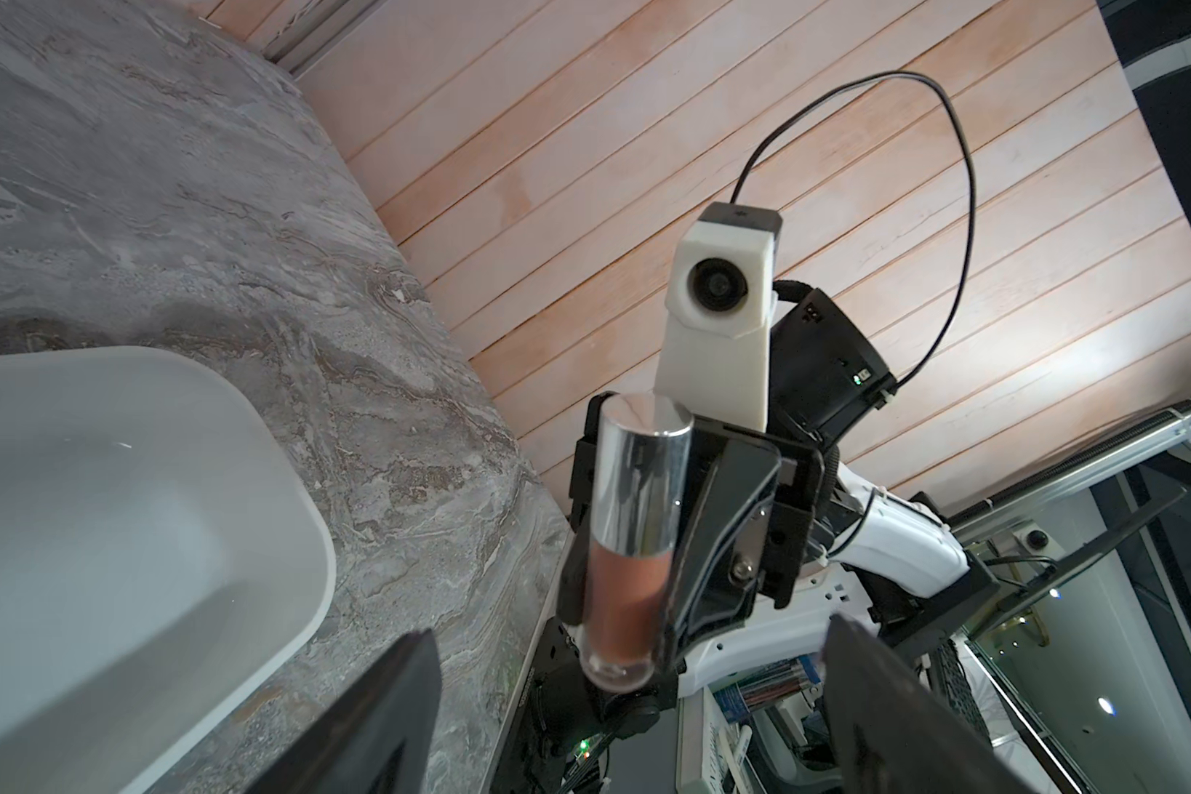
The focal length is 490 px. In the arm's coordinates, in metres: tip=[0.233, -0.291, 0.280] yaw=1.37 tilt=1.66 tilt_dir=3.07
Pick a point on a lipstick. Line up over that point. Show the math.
Lipstick: pixel (629, 548)
Going straight down, the gripper lands: below the picture
Error right in the picture ≈ 0.000 m
Error up in the picture ≈ 0.026 m
Picture right, in the arm's axes = (cos(yaw), sin(yaw)) = (cos(1.37), sin(1.37)) = (0.199, 0.980)
Picture up, in the arm's axes = (-sin(yaw), cos(yaw)) = (-0.980, 0.199)
Move = error right × picture right + error up × picture up = 0.000 × (0.199, 0.980) + 0.026 × (-0.980, 0.199) = (-0.025, 0.005) m
Goal = tip + move = (0.233, -0.291) + (-0.025, 0.005) = (0.208, -0.286) m
Distance to move = √((-0.025)² + 0.005²) = 0.025 m
Lined up already (within 0.02 m)? 0.025 ≥ 0.02, so no
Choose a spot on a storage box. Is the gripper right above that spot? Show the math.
Storage box: pixel (134, 526)
Going straight down, the gripper lands: below the picture
Error right in the picture ≈ -0.085 m
Error up in the picture ≈ 0.144 m
Picture right, in the arm's axes = (cos(yaw), sin(yaw)) = (cos(1.37), sin(1.37)) = (0.199, 0.980)
Picture up, in the arm's axes = (-sin(yaw), cos(yaw)) = (-0.980, 0.199)
Move = error right × picture right + error up × picture up = -0.085 × (0.199, 0.980) + 0.144 × (-0.980, 0.199) = (-0.158, -0.055) m
Goal = tip + move = (0.233, -0.291) + (-0.158, -0.055) = (0.075, -0.346) m
Distance to move = √((-0.158)² + (-0.055)²) = 0.167 m
Lined up (within 0.02 m)? 0.167 ≥ 0.02, so no
